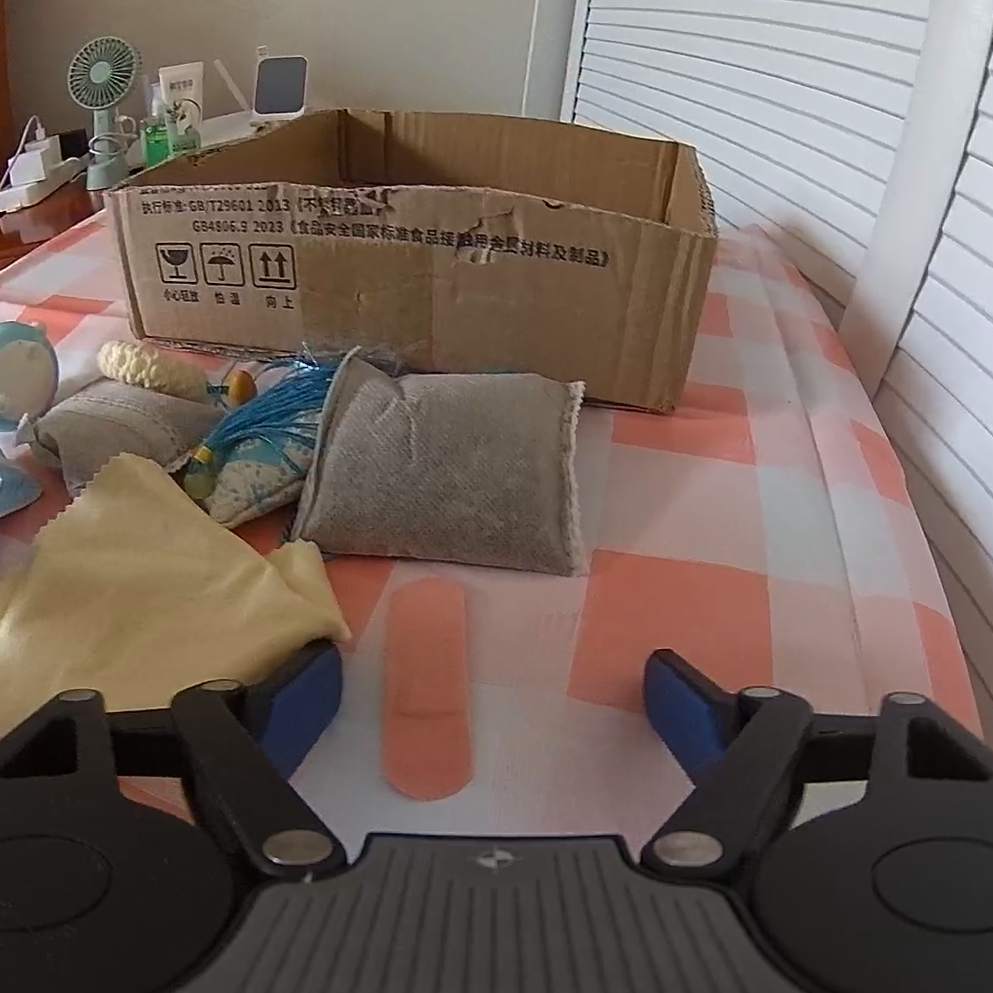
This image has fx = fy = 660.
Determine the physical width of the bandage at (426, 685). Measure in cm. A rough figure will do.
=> 2 centimetres
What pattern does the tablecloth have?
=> Pink and white checks
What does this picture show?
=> A gripper is over a table where an adhesive bandage, a yellow cloth, grey pouches and other small items lie in front of an open cardboard box.
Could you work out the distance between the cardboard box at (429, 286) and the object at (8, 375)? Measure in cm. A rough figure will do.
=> 17 centimetres
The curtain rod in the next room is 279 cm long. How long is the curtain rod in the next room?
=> 279 cm
